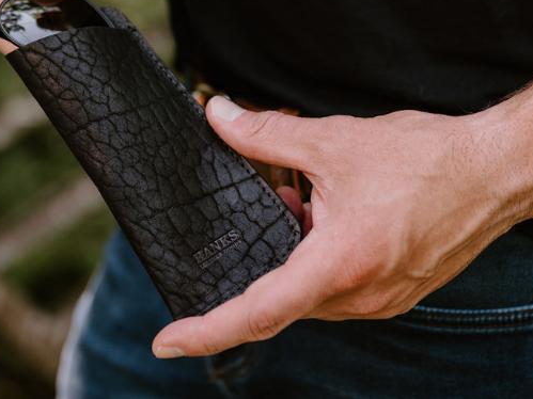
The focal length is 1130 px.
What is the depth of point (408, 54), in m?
0.59
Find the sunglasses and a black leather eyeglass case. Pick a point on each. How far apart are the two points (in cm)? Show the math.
Sunglasses: pixel (43, 14), depth ≈ 55.2 cm
Black leather eyeglass case: pixel (159, 163), depth ≈ 53.3 cm
Gap across the image ≈ 9.3 cm
Depth gap = 55.2 - 53.3 = 1.9 cm
Distance = √(gap across the image² + depth gap²) = √(9.3² + 1.9²) = 9.5 cm
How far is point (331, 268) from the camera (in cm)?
49.0
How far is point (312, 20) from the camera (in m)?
0.61
